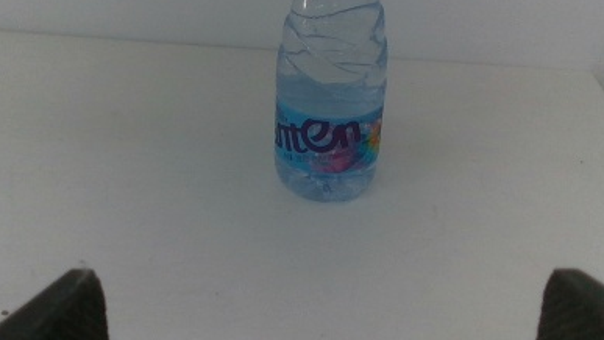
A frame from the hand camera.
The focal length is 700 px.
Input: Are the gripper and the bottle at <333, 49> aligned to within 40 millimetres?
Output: Yep.
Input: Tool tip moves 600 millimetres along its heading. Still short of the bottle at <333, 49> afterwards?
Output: Nope.
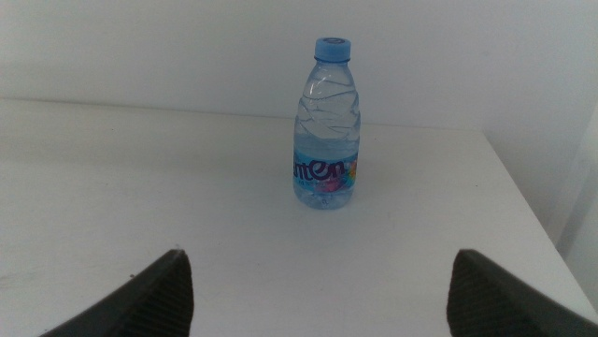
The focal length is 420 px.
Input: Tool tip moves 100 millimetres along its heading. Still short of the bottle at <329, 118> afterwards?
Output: Yep.
